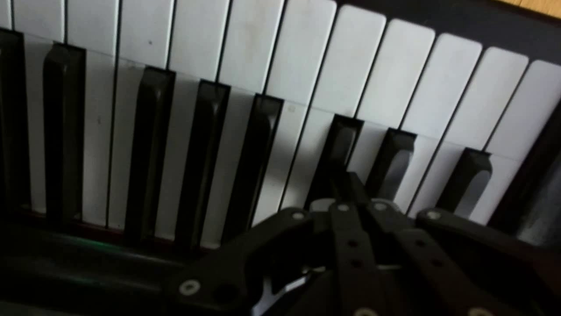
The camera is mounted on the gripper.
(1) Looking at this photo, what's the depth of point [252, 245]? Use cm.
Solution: 10.1cm
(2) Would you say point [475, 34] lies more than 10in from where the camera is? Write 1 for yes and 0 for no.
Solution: 0
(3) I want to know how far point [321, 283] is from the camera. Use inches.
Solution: 3.5in
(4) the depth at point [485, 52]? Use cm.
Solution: 15.1cm
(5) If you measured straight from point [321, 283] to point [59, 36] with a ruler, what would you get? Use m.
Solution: 0.160m
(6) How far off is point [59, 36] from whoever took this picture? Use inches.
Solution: 5.9in
